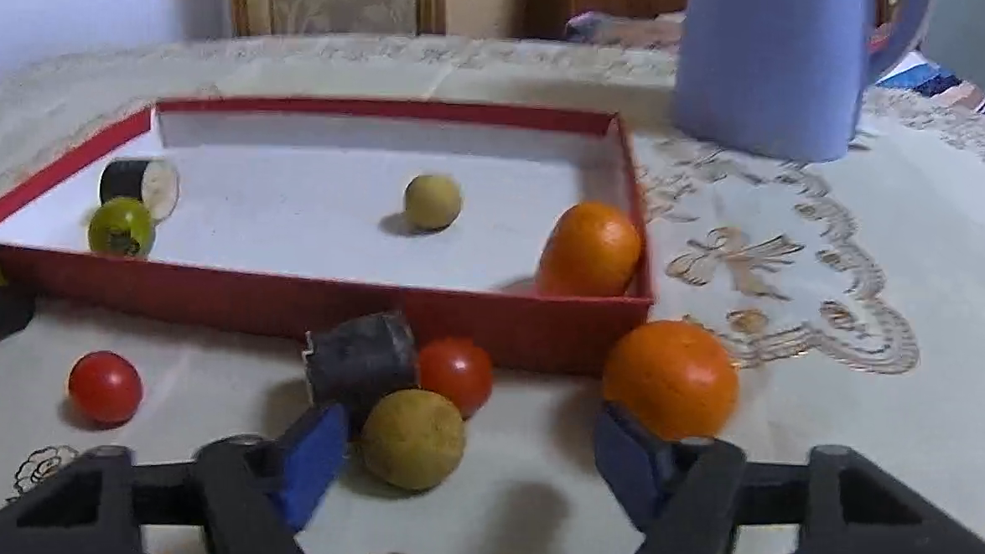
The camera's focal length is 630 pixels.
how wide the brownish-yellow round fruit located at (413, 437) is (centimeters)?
Approximately 2.9 cm.

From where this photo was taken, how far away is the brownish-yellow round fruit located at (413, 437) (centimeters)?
Approximately 16.6 cm.

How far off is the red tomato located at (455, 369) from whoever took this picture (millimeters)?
Approximately 189 mm.

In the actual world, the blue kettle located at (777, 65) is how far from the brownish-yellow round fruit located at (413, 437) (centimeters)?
Approximately 36.6 cm.

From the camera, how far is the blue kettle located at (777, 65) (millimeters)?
Approximately 384 mm.

